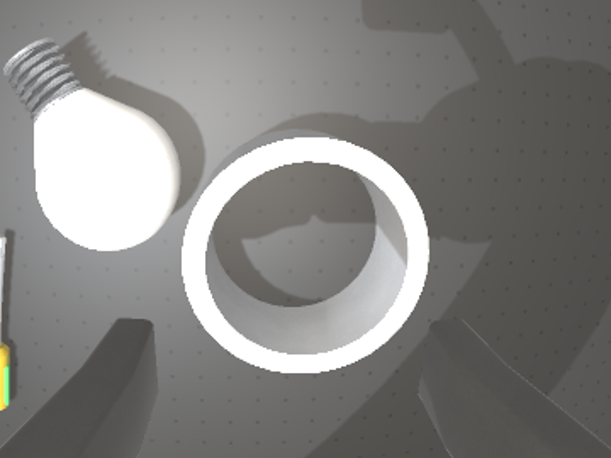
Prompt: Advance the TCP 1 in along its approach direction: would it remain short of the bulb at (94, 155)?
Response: Yes

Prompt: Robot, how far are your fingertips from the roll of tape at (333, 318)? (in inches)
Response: 4.0

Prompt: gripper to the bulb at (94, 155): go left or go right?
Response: left

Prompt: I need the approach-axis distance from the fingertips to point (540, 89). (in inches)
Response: 4.7

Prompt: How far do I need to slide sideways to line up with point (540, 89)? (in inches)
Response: right: 5.2

